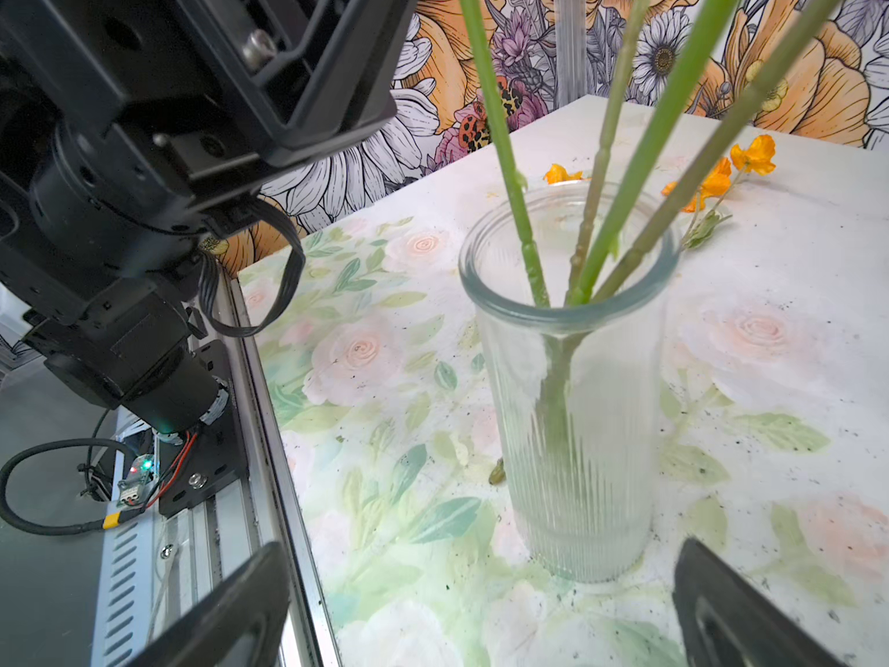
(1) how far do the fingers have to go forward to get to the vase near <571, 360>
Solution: 4.1 centimeters
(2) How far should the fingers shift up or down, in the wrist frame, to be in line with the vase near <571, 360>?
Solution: up: 2.9 centimeters
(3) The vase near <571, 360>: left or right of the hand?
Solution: right
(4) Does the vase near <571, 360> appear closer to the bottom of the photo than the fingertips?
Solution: no
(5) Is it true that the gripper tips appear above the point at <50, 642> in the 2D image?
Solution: yes
